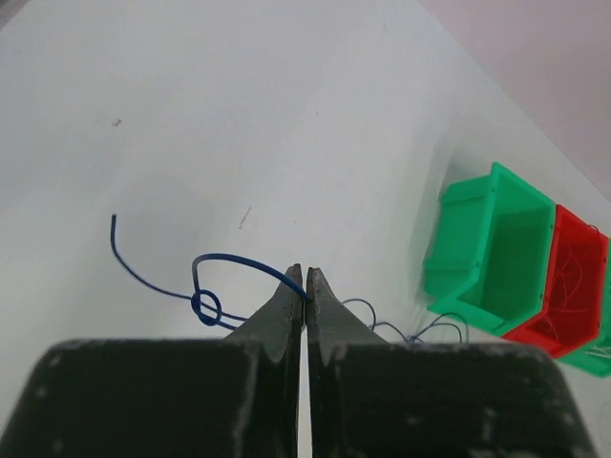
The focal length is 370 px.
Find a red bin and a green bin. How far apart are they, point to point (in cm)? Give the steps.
Red bin: at (567, 322), depth ≈ 50.7 cm
Green bin: at (487, 210), depth ≈ 40.9 cm
Gap across the image ≈ 21.7 cm
Depth gap = 50.7 - 40.9 = 9.8 cm
Distance = √(gap across the image² + depth gap²) = √(21.7² + 9.8²) = 23.8 cm
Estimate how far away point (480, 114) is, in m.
0.53
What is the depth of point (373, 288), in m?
0.42
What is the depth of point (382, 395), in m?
0.03
